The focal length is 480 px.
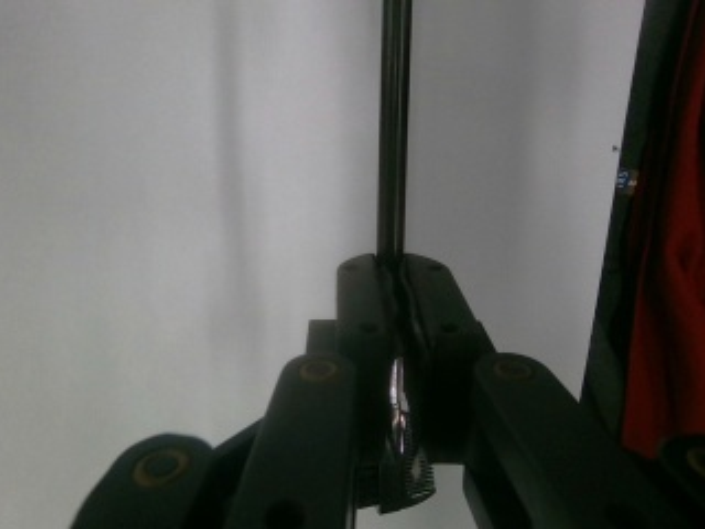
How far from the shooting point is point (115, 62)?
0.481 feet

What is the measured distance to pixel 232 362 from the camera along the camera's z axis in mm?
163

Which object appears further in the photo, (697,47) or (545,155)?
(697,47)

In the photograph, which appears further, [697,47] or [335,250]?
[697,47]

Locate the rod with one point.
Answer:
[391, 133]

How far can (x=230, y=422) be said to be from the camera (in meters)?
0.165

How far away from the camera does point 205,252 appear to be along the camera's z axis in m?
0.157

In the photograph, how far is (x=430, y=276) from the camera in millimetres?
102

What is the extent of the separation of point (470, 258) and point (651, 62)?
0.171m

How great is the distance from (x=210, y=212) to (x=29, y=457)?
0.337ft

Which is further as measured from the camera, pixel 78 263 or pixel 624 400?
pixel 624 400

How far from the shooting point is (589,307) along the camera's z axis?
178mm

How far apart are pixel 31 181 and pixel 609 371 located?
0.276 m

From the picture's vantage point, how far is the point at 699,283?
0.756ft

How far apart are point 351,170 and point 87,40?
0.092 meters

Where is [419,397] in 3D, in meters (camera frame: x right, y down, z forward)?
(0.012, 0.023, 0.083)

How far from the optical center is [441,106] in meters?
0.162

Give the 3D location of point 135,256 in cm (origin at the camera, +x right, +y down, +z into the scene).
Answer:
(-7.1, -0.2, 15.4)
